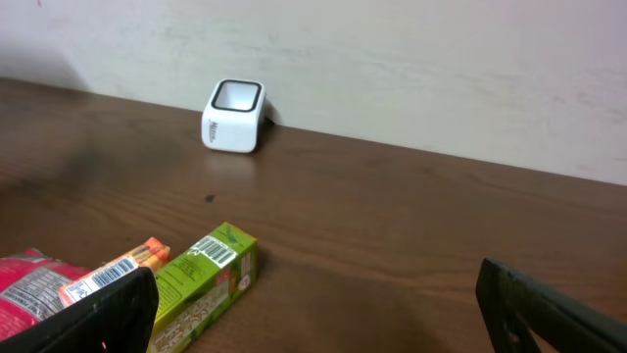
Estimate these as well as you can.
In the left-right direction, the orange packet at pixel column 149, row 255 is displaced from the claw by 12.4 cm to the left.
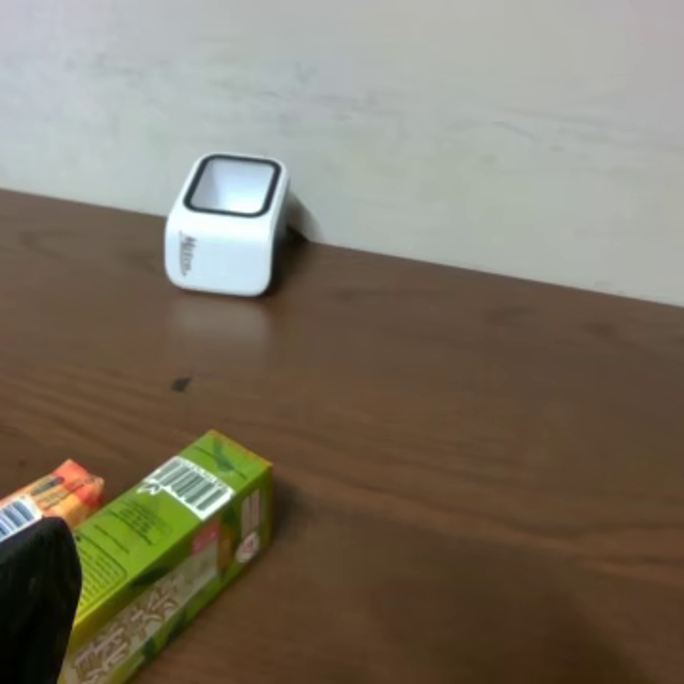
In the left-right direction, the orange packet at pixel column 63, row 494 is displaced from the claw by 12.4 cm to the left.
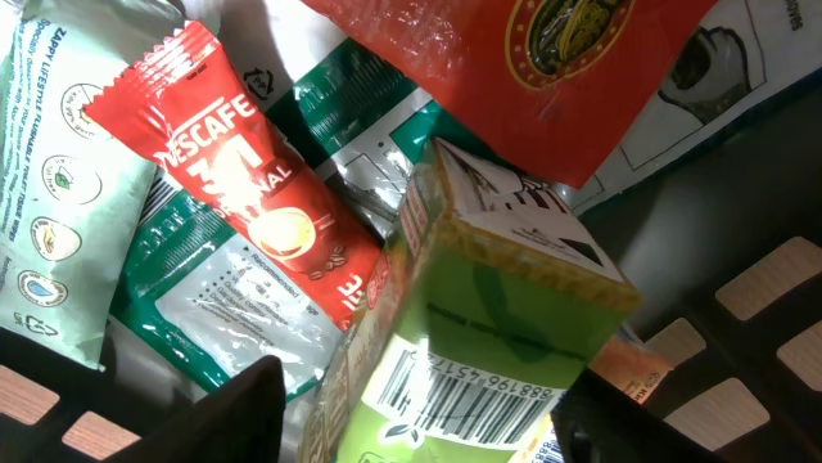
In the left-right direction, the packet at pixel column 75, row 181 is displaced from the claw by 8.6 cm to the left.
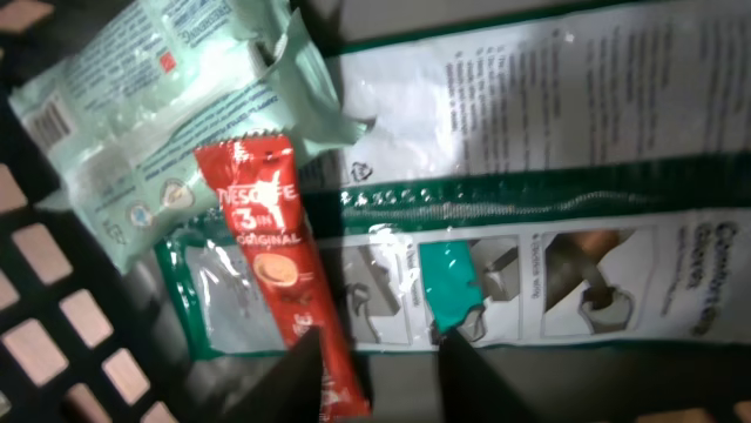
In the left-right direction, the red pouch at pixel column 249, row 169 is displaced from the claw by 4.2 cm to the left.
